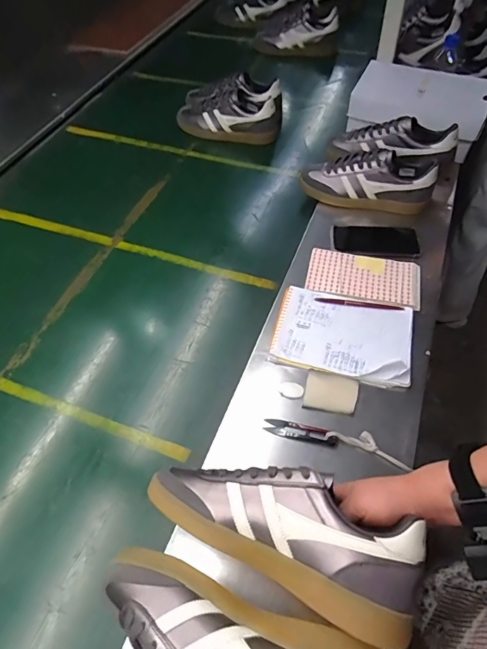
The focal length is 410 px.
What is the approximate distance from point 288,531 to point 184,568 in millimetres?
111

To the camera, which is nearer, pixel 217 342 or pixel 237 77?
pixel 217 342

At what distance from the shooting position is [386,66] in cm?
96.1

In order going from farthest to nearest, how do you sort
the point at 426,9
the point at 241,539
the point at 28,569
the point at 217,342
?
1. the point at 426,9
2. the point at 217,342
3. the point at 28,569
4. the point at 241,539

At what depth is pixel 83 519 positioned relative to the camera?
1.806ft

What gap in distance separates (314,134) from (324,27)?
0.48m

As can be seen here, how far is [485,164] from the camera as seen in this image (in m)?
0.96

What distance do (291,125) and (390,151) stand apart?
49.2cm

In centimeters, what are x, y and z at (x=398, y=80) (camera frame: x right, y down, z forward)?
(36.0, -56.6, 94.3)

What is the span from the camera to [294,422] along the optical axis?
1.914 feet

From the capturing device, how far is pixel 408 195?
808 mm

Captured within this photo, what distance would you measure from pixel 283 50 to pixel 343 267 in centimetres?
100.2

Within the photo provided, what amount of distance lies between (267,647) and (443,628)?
21.9cm

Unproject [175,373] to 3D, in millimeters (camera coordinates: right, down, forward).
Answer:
(-113, 82, 678)

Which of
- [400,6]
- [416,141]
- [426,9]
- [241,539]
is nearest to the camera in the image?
[241,539]

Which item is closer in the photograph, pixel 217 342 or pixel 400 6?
pixel 217 342

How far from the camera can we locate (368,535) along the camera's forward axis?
353 millimetres

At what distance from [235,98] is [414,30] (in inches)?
19.33

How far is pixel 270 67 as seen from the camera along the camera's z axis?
1.44 metres

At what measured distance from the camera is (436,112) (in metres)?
0.95

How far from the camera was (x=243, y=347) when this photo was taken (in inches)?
27.50

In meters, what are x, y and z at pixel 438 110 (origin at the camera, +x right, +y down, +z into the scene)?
(0.454, -0.498, 0.947)

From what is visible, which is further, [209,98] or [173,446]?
[209,98]
